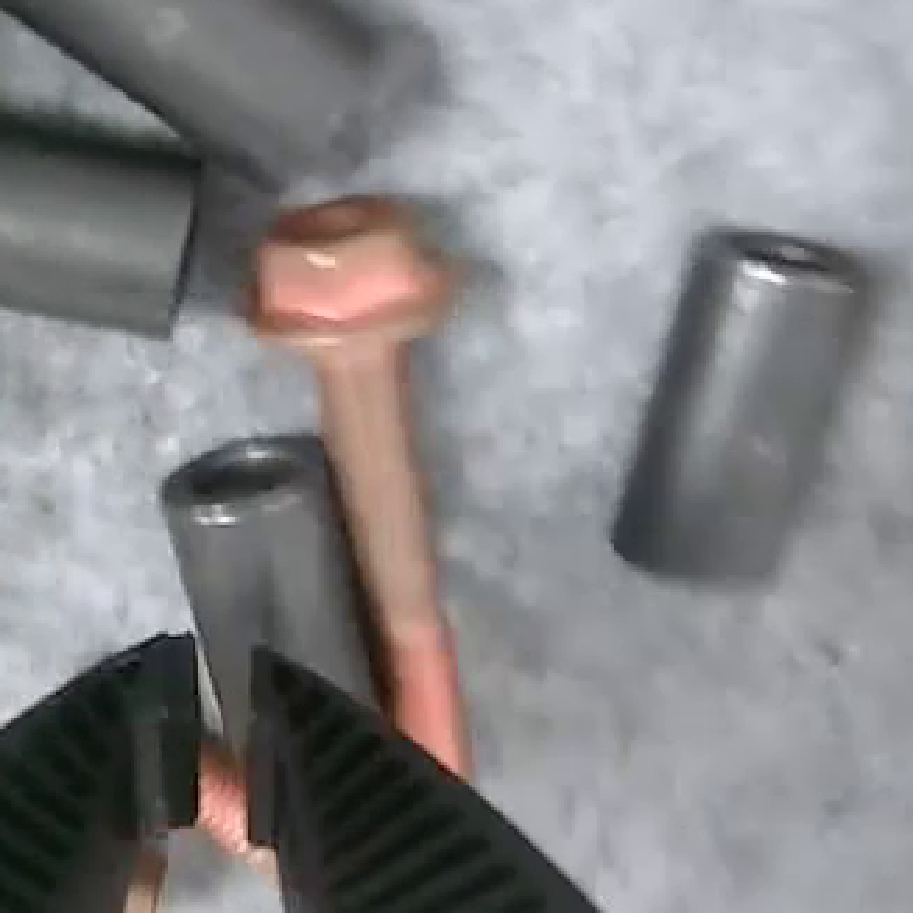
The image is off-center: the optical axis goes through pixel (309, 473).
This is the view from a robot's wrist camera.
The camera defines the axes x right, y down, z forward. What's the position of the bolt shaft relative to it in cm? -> (0.8, 0.3, 13.3)
